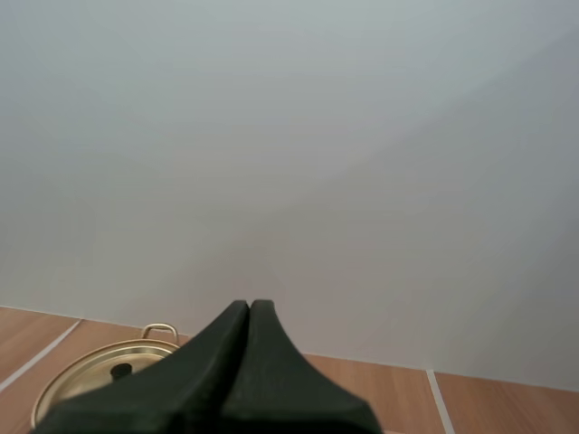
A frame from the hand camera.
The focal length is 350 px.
Range to pixel 555,237 in millimetres? No need to be exact. 478mm
Please verify whether the lens is less than 1000mm from pixel 337,334. (Y/N) Y
Judging by depth only, is pixel 485,256 nearer to the viewer than pixel 558,15? (Y/N) N
